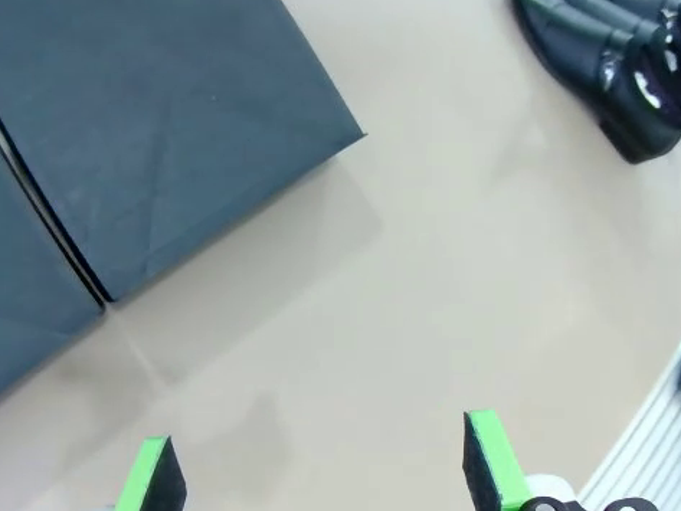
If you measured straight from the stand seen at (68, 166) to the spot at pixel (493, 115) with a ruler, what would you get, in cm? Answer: Best guess: 39.7 cm.
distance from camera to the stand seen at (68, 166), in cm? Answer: It's about 28.8 cm away.
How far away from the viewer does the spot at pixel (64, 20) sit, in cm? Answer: The camera is 28.8 cm from the spot at pixel (64, 20).
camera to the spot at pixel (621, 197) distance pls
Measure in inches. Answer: The depth is 21.3 in.
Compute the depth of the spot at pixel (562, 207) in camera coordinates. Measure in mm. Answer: I'd estimate 506 mm.
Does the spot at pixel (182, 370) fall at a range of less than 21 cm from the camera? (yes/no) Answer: No.
